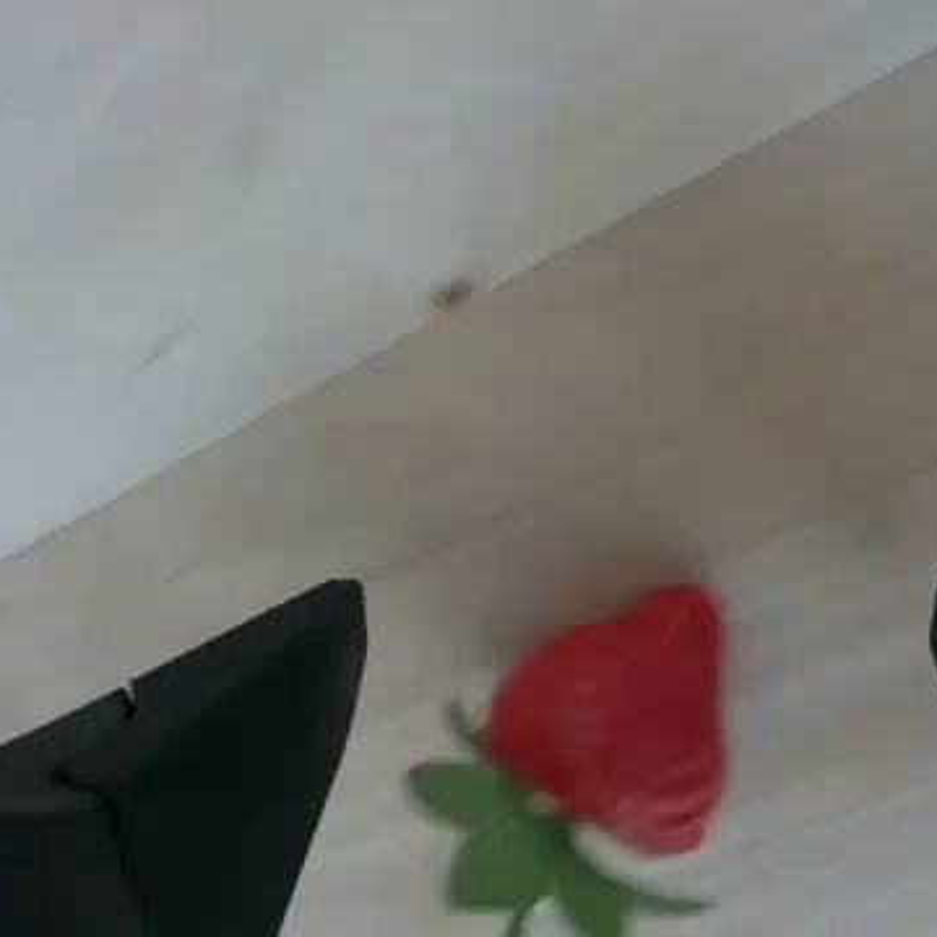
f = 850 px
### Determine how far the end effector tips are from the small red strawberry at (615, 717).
1.6 centimeters

